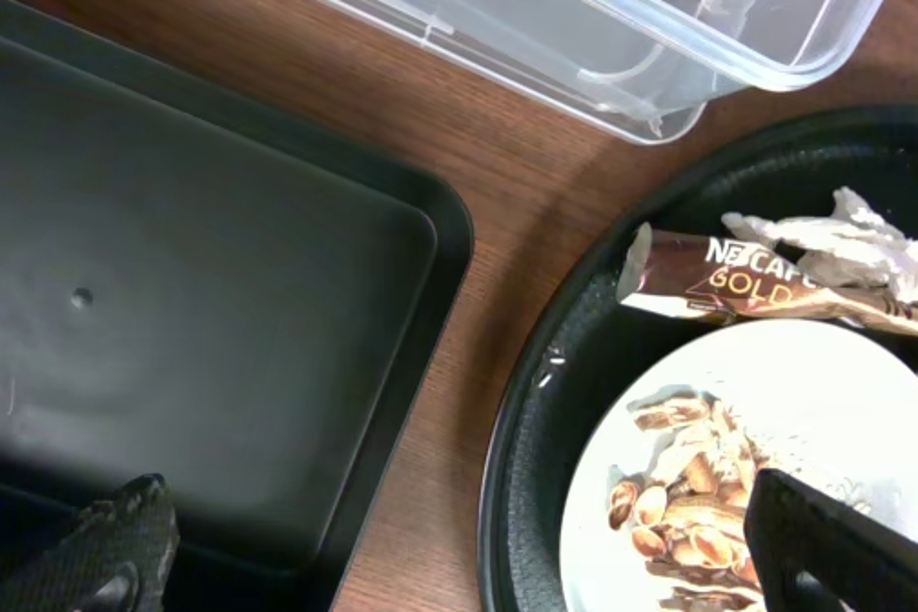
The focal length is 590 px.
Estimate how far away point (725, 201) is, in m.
0.264
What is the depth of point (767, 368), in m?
0.266
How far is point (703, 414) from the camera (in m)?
0.262
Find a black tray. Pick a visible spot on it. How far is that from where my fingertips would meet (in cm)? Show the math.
Where the fingertips would meet: pixel (460, 504), depth ≈ 9.5 cm
Black tray: pixel (175, 270), depth ≈ 23.9 cm
Forward = object depth - fingertip depth = 23.9 - 9.5 = 14.4 cm
Right of the fingertips ≈ -11.7 cm
Down from the fingertips ≈ -4.4 cm
Straight-line distance = √(forward² + right² + down²) = √(14.4² + (-11.7)² + (-4.4)²) = 19.1 cm
